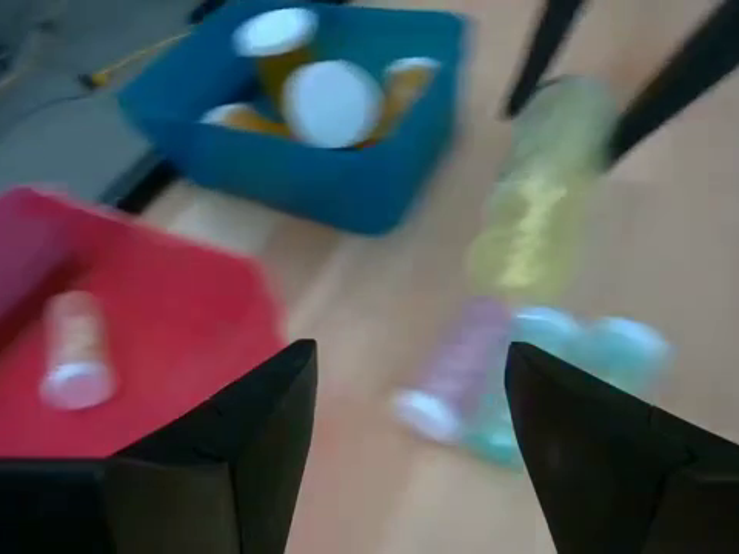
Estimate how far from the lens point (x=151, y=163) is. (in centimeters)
34.3 cm
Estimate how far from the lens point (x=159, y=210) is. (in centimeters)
33.8 cm
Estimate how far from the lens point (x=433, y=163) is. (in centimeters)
30.3 cm
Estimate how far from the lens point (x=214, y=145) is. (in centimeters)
28.5 cm
